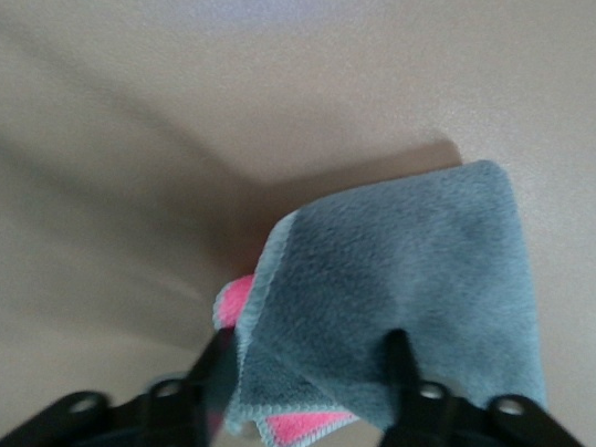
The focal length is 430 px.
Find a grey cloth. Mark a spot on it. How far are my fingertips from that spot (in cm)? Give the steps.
Where the fingertips would meet: pixel (315, 351), depth ≈ 16.4 cm
Grey cloth: pixel (420, 255), depth ≈ 15.1 cm
Ahead = object depth - fingertip depth = 15.1 - 16.4 = -1.3 cm
Right of the fingertips ≈ 3.8 cm
Down from the fingertips ≈ -3.9 cm
Distance = √(ahead² + right² + down²) = √((-1.3)² + 3.8² + (-3.9)²) = 5.6 cm
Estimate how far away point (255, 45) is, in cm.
12.9
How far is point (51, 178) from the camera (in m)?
0.127
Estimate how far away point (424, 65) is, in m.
0.145
